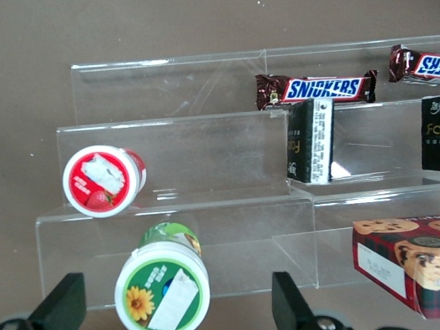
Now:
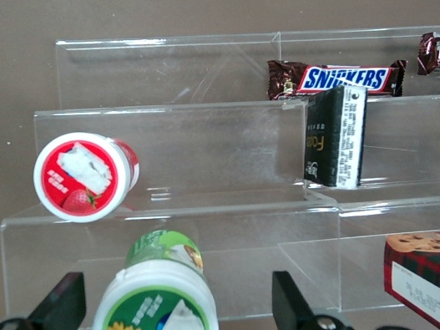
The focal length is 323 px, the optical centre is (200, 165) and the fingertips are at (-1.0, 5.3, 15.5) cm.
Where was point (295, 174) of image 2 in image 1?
[280, 173]
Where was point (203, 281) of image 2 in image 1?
[198, 257]
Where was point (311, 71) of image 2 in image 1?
[293, 83]
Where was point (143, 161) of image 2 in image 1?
[149, 167]
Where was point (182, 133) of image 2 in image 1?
[182, 141]
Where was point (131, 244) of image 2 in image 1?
[141, 234]
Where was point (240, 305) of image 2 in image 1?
[233, 283]
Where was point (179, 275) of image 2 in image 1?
[179, 251]
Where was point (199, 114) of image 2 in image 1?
[195, 125]
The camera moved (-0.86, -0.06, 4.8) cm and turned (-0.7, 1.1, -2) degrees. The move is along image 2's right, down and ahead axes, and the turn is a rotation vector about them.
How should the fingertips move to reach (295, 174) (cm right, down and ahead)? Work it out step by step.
In image 1: (280, 173)
Lens distortion: small
Corrected for the turn = (280, 173) rotated by (0.7, -1.1, 2) degrees = (273, 172)
Parallax in x = 273 - 295 = -22 px
Pixels from centre = 273 - 200 = 73 px
Depth = (focal length * move right - pixels from centre * move ahead) / parallax = (323 * (-0.86) - 73 * 4.8) / (-22) = (-277.78 - 350.4) / (-22) = -628.18 / (-22) = 28.6 cm
Right of the camera = (x - centre x) * depth / focal length = (295 - 200) * 28.6 / 323 = 8.4 cm
Down from the camera = (y - centre y) * depth / focal length = (174 - 165) * 28.6 / 323 = 0.8 cm
From the fingertips = (right, down, depth) - fingertips = (8.4, 0.8, 28.6) - (-1.0, 5.3, 15.5) = (9.4, -4.5, 13.1) cm
Would the fingertips close on that exact spot? no
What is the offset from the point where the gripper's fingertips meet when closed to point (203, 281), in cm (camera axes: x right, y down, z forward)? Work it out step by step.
In image 1: (198, 257)
Lens distortion: small
Corrected for the turn = (198, 257) rotated by (0.7, -1.1, 2) degrees = (189, 253)
Parallax in y = 253 - 281 = -28 px
Pixels from centre = 253 - 165 = 88 px
Depth = (focal length * move down - pixels from centre * move ahead) / parallax = (323 * (-0.06) - 88 * 4.8) / (-28) = (-19.38 - 422.4) / (-28) = -441.78 / (-28) = 15.8 cm
Right of the camera = (x - centre x) * depth / focal length = (203 - 200) * 15.8 / 323 = 0.1 cm
Down from the camera = (y - centre y) * depth / focal length = (281 - 165) * 15.8 / 323 = 5.7 cm
From the fingertips = (right, down, depth) - fingertips = (0.1, 5.7, 15.8) - (-1.0, 5.3, 15.5) = (1.1, 0.4, 0.3) cm
Would the fingertips close on that exact spot? yes
